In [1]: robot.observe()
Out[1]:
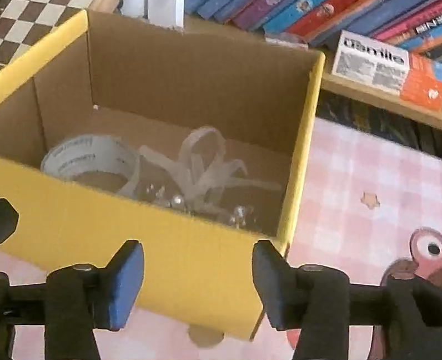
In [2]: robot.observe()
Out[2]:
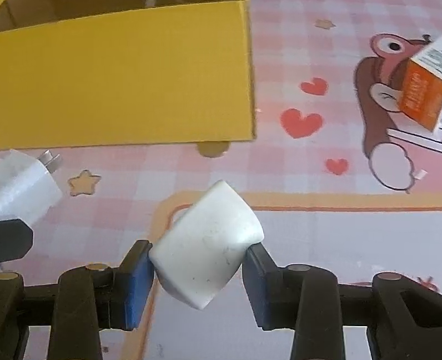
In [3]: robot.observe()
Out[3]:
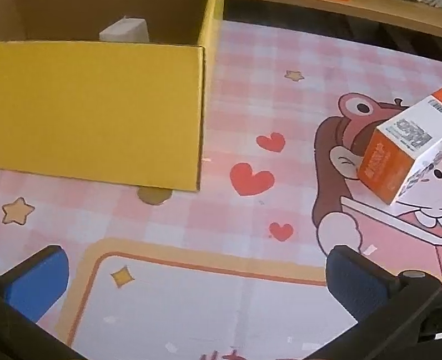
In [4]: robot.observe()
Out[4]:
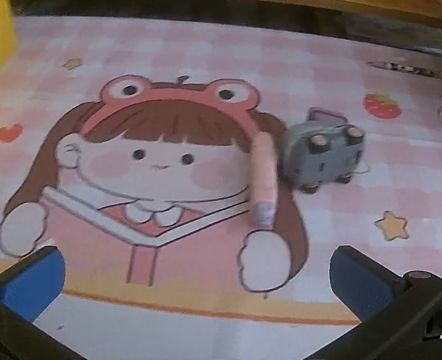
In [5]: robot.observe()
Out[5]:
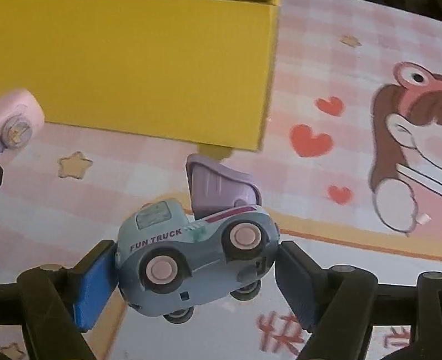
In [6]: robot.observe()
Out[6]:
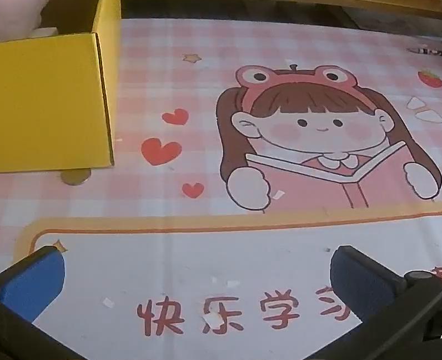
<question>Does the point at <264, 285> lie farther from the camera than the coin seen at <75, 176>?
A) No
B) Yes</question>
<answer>A</answer>
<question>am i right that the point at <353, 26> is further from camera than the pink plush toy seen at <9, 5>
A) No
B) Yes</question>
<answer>B</answer>
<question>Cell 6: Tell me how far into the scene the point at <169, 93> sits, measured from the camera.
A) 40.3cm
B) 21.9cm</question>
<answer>A</answer>
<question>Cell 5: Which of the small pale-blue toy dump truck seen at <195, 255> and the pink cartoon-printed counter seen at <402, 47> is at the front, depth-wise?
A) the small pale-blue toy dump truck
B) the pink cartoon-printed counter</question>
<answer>A</answer>
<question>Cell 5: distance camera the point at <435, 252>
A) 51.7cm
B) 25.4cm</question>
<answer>B</answer>
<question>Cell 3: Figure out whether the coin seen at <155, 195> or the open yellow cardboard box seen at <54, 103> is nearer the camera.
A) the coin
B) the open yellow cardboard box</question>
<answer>B</answer>
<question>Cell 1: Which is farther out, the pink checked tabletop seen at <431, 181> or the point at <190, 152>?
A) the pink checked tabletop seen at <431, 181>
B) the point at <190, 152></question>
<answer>A</answer>
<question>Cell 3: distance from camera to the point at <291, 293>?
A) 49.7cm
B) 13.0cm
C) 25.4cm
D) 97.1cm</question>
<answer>C</answer>
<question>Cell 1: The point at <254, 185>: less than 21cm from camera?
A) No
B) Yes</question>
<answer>A</answer>
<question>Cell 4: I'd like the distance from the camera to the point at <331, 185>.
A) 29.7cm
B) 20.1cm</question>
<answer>A</answer>
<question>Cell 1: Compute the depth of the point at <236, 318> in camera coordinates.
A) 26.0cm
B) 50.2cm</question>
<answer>A</answer>
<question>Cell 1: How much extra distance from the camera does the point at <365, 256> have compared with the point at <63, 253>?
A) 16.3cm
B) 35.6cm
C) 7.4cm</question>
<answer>C</answer>
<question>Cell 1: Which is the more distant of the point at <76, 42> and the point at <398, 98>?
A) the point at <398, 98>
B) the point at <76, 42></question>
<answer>A</answer>
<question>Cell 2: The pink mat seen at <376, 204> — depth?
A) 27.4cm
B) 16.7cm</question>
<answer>A</answer>
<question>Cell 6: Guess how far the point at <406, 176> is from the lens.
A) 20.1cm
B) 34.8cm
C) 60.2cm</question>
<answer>B</answer>
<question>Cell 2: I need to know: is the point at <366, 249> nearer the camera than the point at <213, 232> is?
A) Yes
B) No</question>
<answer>B</answer>
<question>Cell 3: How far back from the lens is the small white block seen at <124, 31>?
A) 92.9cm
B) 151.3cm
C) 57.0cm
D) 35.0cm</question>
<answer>D</answer>
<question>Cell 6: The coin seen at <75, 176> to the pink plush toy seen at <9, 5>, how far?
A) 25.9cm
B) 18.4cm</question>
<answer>B</answer>
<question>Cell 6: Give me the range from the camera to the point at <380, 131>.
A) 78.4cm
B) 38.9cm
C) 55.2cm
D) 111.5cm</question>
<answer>B</answer>
